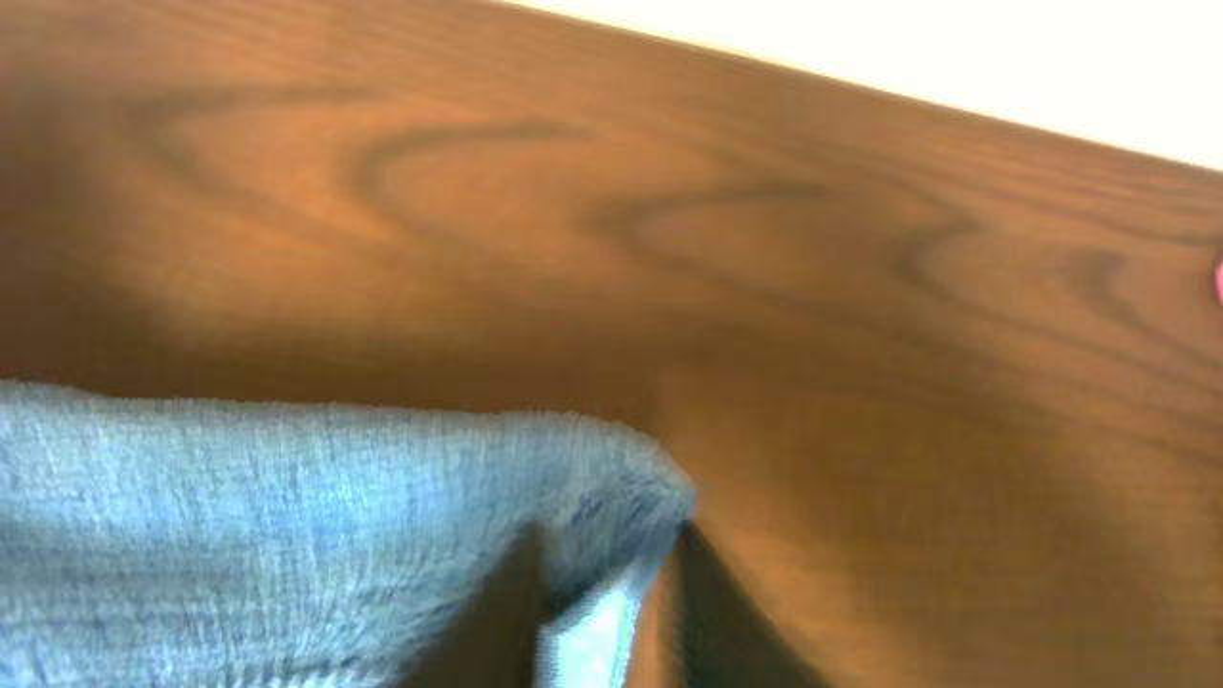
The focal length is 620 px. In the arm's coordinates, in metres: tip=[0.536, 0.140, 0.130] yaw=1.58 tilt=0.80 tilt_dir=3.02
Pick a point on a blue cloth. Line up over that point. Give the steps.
Blue cloth: pixel (253, 543)
Where the gripper would land: (556, 571)
Error right in the picture ~ -0.099 m
Error up in the picture ~ 0.007 m
Picture right, in the arm's axes = (cos(yaw), sin(yaw)) = (cos(1.58), sin(1.58)) = (-0.009, 1.000)
Picture up, in the arm's axes = (-sin(yaw), cos(yaw)) = (-1.000, -0.009)
Move = error right * picture right + error up * picture up = -0.099 * (-0.009, 1.000) + 0.007 * (-1.000, -0.009) = (-0.006, -0.099) m
New position = tip + move = (0.536, 0.140) + (-0.006, -0.099) = (0.530, 0.041) m
Length of the move = sqrt((-0.006)**2 + (-0.099)**2) = 0.099 m
Lined up already (within 0.02 m)? 0.099 >= 0.02, so no
